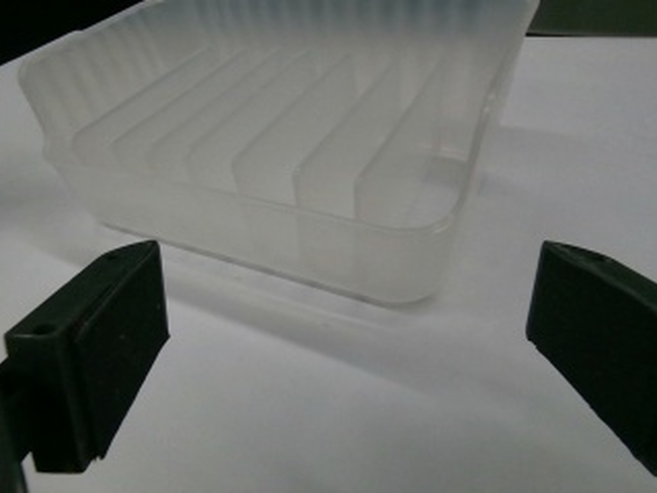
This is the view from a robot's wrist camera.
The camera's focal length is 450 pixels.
depth of the ribbed translucent plastic tub seen at (284, 144)
A. 41 cm B. 21 cm

B.

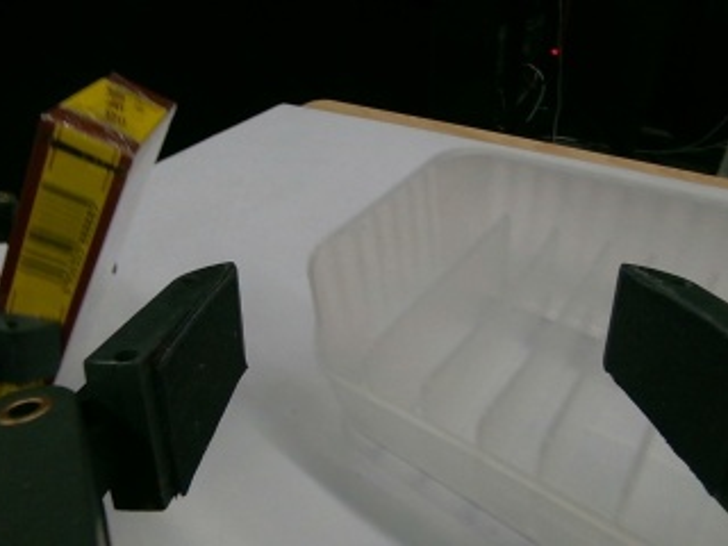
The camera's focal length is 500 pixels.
depth of the tray seen at (583, 262)
A. 12 cm B. 6 cm C. 25 cm D. 52 cm

C.

